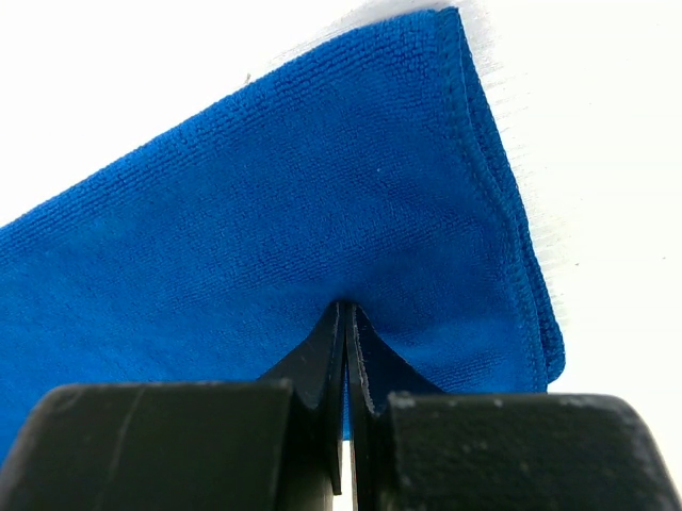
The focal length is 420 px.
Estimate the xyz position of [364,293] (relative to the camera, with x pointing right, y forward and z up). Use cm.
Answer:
(0.5, 13.9, -1.0)

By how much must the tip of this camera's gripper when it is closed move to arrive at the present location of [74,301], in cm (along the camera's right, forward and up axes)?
(-10.2, 0.7, 0.3)

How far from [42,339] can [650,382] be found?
0.798ft

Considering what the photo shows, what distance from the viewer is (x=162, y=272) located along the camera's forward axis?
0.143 metres

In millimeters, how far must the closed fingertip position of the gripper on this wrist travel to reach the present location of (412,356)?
30

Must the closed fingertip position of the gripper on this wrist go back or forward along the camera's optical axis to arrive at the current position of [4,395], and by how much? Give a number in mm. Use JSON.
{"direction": "forward", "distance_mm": 43}

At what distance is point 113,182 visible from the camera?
12.2cm

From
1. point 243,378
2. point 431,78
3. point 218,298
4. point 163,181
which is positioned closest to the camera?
point 431,78

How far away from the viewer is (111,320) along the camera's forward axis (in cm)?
16.1

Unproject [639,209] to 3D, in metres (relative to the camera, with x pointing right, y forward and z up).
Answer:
(0.085, 0.122, 0.016)

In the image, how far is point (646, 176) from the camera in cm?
11.6

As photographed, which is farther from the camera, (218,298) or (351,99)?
(218,298)

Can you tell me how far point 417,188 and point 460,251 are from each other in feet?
0.082

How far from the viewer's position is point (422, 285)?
136 mm

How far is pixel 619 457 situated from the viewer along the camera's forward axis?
30 millimetres

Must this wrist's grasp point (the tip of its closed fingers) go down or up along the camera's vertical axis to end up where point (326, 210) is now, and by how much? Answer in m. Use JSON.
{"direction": "up", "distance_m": 0.033}

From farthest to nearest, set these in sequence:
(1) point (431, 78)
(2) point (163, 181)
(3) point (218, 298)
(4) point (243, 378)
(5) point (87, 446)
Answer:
1. (4) point (243, 378)
2. (3) point (218, 298)
3. (2) point (163, 181)
4. (1) point (431, 78)
5. (5) point (87, 446)

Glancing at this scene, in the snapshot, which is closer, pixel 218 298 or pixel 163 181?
pixel 163 181

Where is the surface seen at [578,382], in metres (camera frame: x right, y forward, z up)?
(0.089, 0.163, -0.047)

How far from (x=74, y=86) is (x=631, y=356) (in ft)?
0.664

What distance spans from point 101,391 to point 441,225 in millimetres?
102

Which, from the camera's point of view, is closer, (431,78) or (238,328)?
(431,78)

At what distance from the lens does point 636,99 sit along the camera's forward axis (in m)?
0.106

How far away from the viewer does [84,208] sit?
0.419ft

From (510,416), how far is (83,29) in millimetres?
131

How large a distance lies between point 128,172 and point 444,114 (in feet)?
0.292

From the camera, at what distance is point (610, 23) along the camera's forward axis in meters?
0.097
